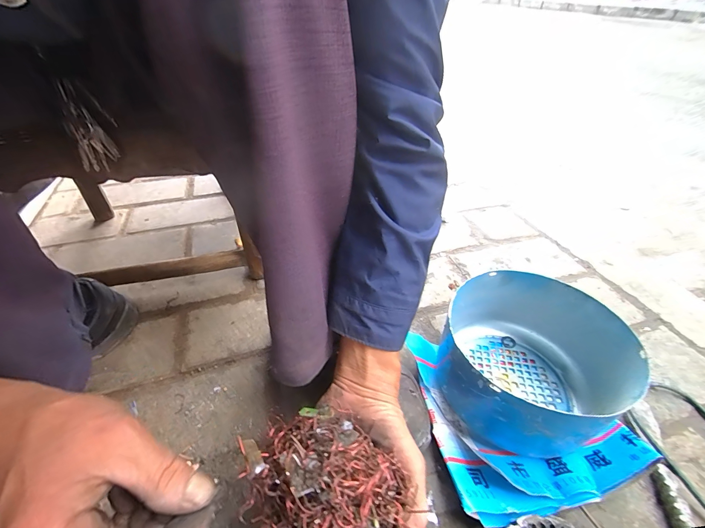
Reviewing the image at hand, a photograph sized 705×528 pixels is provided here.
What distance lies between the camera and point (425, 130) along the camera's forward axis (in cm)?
23.7

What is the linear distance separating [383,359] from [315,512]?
123 mm

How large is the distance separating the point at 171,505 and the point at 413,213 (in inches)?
9.77

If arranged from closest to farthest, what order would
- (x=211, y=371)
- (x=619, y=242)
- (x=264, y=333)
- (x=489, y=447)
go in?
(x=489, y=447), (x=211, y=371), (x=264, y=333), (x=619, y=242)

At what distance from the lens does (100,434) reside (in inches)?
6.83

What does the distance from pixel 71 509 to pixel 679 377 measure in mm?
660

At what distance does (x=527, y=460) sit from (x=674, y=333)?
1.202 feet

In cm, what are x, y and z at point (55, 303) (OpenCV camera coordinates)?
(-31.0, 4.2, 33.0)

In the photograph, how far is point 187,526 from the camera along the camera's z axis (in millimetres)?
177

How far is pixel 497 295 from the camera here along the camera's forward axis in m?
0.453

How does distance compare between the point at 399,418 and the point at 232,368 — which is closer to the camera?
the point at 399,418

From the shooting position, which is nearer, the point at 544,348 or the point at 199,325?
the point at 544,348

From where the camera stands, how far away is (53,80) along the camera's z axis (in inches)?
12.32

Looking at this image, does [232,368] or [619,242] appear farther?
[619,242]

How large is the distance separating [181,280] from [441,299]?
465mm

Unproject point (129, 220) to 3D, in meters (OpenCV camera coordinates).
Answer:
(-0.512, -0.100, 0.727)

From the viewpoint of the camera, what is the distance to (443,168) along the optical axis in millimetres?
258

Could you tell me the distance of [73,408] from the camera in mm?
181

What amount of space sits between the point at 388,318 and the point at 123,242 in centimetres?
65.9

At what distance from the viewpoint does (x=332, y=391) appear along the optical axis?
296mm

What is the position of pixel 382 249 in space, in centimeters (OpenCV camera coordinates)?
(2.5, -1.2, 26.2)

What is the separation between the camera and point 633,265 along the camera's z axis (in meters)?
0.978

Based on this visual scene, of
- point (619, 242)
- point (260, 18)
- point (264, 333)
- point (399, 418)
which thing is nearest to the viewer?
point (260, 18)
